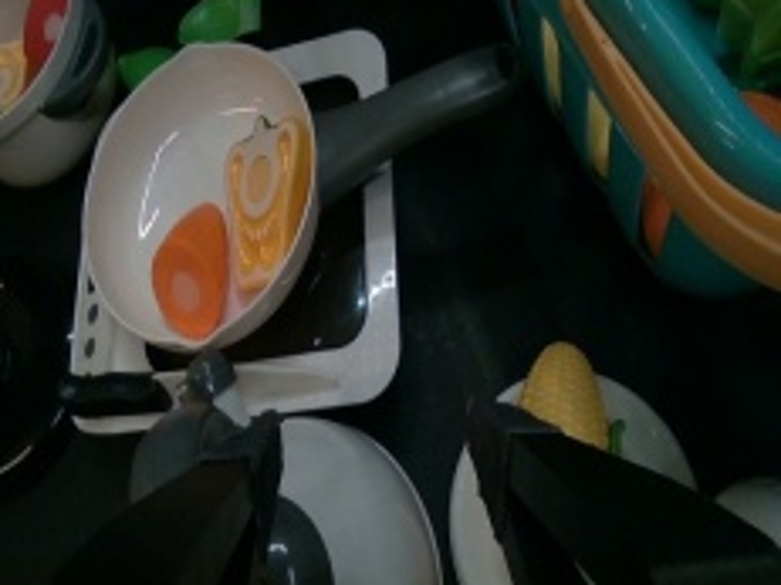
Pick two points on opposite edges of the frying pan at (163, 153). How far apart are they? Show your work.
Actual span ≈ 9.7 cm
Opposite edges: (186, 48), (331, 204)
Apparent span = √((331 - 186)² + (204 - 48)²) = 213 px
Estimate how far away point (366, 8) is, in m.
0.319
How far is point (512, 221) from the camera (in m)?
0.274
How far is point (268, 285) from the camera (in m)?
0.225
